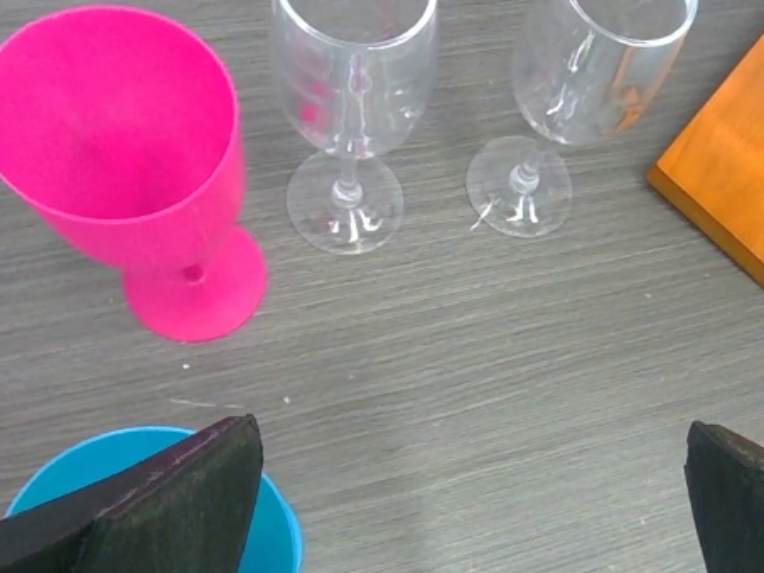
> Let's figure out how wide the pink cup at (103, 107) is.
The pink cup at (103, 107) is roughly 0.080 m across.
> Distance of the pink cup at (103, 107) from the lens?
The distance from the camera to the pink cup at (103, 107) is 0.286 m.
